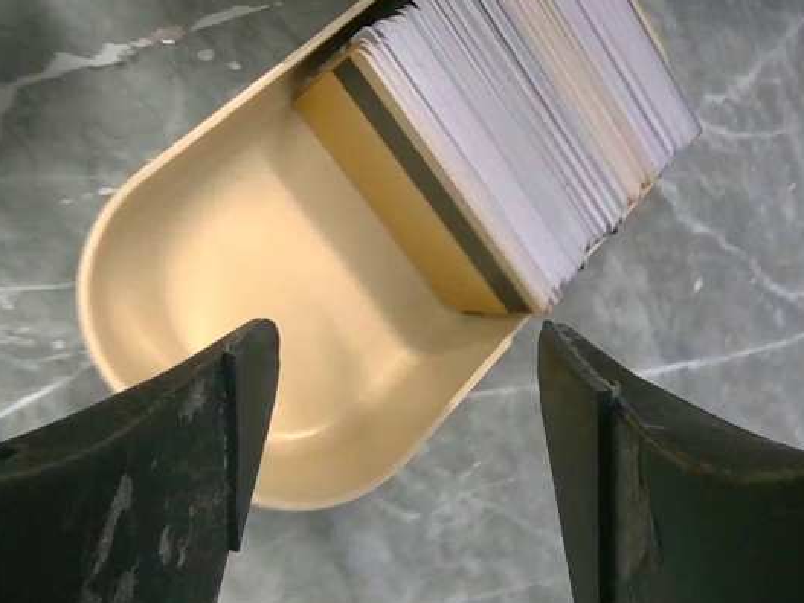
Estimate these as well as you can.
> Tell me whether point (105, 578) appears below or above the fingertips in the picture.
below
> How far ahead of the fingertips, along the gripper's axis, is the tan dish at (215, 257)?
1.8 in
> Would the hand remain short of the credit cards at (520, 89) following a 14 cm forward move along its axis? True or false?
false
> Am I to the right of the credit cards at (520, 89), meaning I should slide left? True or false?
false
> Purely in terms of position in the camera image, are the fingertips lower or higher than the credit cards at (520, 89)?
lower
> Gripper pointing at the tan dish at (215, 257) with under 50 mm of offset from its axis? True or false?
false
